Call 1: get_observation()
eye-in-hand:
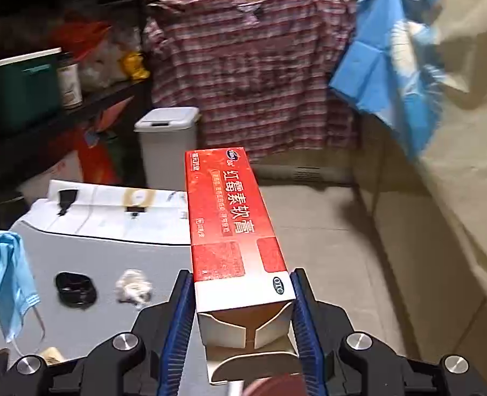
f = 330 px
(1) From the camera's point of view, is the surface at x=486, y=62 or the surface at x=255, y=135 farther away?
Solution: the surface at x=255, y=135
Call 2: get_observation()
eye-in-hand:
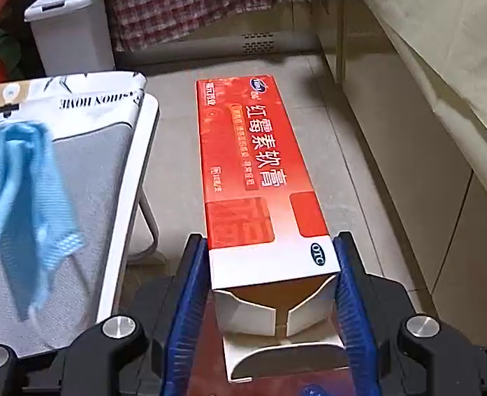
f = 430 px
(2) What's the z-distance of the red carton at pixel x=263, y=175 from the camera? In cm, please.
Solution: 13.5 cm
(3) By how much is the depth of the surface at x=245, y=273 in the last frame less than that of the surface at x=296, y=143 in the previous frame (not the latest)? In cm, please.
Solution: 116.3 cm
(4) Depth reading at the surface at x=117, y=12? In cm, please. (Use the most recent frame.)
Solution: 115.4 cm
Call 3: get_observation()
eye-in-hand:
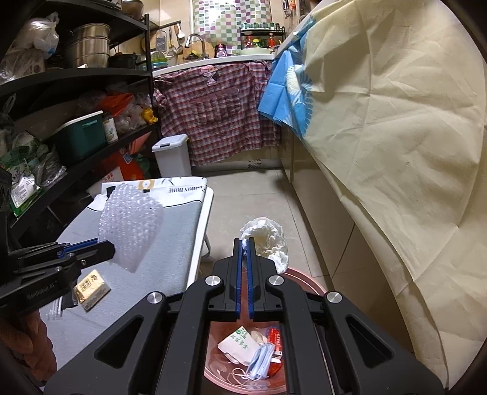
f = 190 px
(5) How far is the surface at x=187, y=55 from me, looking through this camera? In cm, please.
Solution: 117.0 cm
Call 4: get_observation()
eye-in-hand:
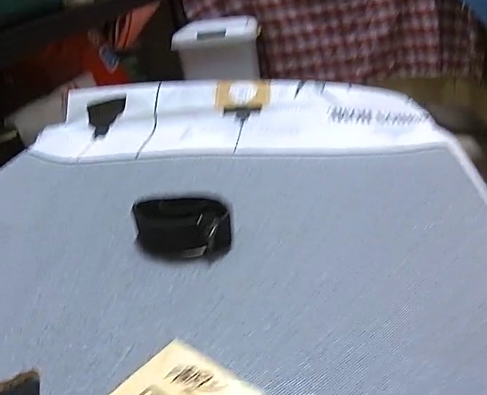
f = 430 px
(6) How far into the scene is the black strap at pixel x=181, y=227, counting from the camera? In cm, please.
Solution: 25.8 cm
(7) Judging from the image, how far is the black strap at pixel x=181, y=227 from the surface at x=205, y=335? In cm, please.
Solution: 7.2 cm
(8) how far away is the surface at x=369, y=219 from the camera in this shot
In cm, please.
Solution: 28.5 cm
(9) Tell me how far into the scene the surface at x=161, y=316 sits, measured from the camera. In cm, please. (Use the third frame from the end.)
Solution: 9.0 cm
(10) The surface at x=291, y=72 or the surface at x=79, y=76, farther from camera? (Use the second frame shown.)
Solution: the surface at x=291, y=72
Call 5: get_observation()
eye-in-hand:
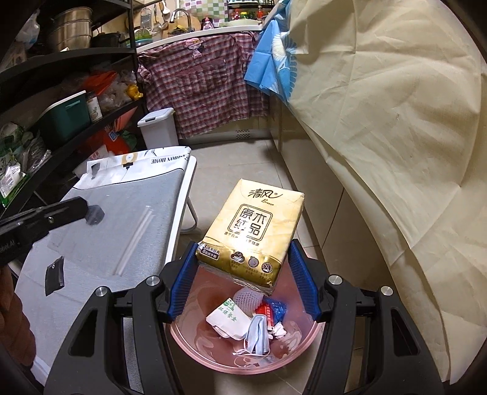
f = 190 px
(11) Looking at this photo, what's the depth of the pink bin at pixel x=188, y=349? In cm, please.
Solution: 18.6 cm
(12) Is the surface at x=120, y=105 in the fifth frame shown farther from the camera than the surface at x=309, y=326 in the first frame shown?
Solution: yes
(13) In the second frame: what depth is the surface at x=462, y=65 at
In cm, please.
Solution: 25.4 cm
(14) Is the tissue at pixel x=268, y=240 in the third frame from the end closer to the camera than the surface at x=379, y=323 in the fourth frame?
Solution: yes
